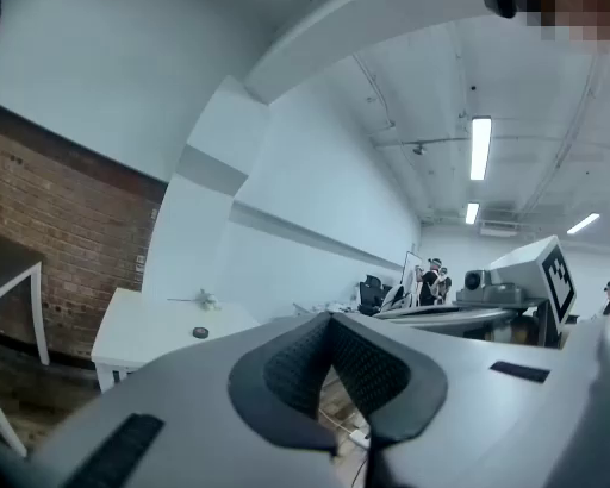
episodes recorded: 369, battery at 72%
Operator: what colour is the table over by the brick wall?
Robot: white
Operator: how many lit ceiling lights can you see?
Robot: there are three lit ceiling lights.
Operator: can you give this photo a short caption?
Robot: a gripper's view of a bright room with a high ceiling and a few people in the background.
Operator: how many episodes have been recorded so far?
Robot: 369 episodes
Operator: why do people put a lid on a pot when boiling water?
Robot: it keeps the heat in so the water boils faster.
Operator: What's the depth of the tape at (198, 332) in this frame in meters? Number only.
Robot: 0.74
